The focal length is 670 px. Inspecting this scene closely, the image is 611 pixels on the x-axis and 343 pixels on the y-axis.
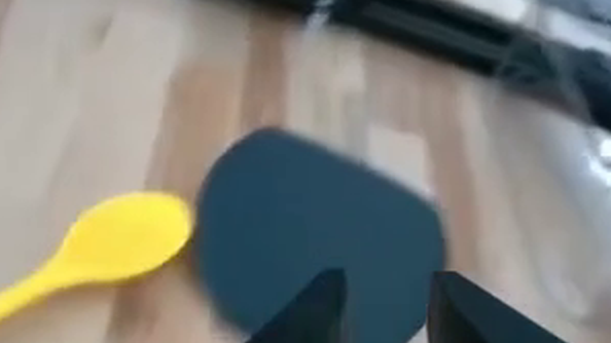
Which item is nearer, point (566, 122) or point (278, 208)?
point (278, 208)

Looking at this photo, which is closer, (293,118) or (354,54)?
(293,118)

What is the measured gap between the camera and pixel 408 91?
19.61 inches

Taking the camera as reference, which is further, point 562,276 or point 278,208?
point 562,276

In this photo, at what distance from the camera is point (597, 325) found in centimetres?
39.8

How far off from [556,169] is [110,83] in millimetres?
323

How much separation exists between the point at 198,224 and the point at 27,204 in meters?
0.079

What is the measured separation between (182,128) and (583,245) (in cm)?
27.6

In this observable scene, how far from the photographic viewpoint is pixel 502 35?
58.1cm

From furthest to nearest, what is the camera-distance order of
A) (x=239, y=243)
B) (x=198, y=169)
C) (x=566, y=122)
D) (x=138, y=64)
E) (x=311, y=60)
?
1. (x=566, y=122)
2. (x=311, y=60)
3. (x=138, y=64)
4. (x=198, y=169)
5. (x=239, y=243)

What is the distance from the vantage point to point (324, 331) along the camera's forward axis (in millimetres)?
80

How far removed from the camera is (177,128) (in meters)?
0.385

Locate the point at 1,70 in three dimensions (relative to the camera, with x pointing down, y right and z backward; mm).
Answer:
(-54, -163, -366)

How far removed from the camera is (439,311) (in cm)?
9.7

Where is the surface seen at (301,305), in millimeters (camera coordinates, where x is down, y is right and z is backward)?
(18, 0, -90)

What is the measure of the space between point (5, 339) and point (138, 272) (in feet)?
0.191

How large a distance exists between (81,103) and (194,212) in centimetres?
9.0

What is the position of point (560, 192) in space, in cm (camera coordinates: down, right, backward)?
(1.5, 18.5, -48.0)

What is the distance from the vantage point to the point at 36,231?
0.307 m

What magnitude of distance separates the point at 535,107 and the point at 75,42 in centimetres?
36.1

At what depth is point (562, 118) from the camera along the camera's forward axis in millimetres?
555

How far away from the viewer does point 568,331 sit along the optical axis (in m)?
0.387

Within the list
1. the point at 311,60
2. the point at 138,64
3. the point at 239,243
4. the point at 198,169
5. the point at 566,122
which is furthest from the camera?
the point at 566,122
